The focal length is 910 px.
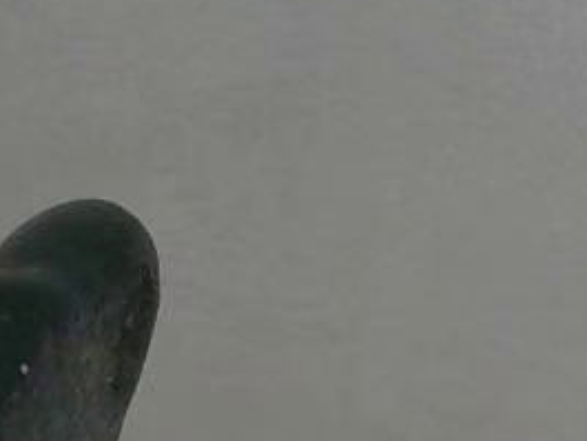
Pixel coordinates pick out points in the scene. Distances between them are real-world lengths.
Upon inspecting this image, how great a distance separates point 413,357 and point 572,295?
0.09 metres

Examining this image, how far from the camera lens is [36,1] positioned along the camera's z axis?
316 mm

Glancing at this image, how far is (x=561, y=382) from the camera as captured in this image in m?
0.45

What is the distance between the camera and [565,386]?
450mm

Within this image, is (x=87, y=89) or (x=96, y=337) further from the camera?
(x=87, y=89)

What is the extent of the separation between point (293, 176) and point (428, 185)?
0.05 metres

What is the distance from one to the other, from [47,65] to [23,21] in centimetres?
2.0

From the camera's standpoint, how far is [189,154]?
35.9 centimetres

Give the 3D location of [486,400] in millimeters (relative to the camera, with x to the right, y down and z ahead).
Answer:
(101, 93, 467)

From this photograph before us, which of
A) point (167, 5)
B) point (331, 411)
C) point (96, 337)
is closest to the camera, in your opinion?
point (96, 337)

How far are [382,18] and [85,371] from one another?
240 mm

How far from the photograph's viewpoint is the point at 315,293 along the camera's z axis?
16.41 inches

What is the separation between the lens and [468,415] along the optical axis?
480 millimetres

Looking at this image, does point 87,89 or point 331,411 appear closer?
point 87,89

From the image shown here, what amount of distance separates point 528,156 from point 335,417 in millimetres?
213

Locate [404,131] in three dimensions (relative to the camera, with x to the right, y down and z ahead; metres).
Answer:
(0.043, -0.034, 0.340)

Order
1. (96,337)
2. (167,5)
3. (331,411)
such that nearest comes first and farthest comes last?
(96,337)
(167,5)
(331,411)

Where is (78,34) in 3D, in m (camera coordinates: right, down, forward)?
(-0.075, -0.066, 0.324)

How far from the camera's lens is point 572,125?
0.33 metres

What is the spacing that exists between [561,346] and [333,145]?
0.16 metres

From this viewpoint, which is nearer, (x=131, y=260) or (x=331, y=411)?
(x=131, y=260)

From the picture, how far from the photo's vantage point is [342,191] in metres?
0.37

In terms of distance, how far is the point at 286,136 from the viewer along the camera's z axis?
34.8 cm
